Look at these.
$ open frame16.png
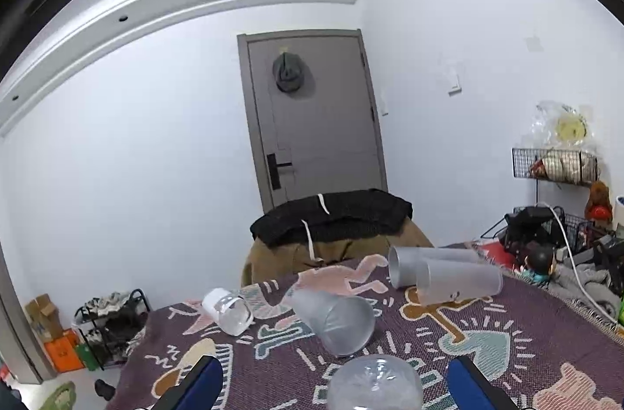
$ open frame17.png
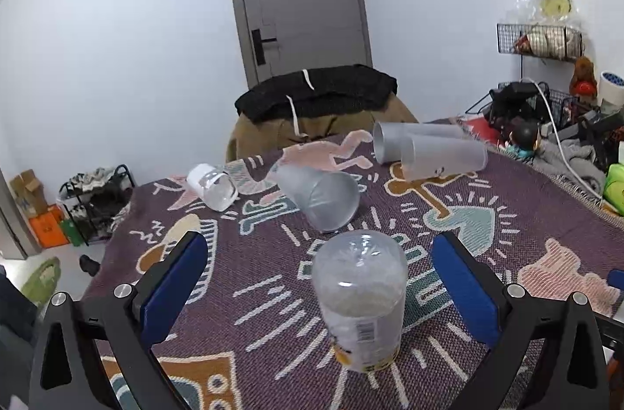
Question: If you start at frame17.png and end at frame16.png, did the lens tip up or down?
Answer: up

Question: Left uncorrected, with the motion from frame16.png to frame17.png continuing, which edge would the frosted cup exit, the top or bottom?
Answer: top

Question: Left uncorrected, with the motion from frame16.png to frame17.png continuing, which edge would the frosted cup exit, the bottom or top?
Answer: top

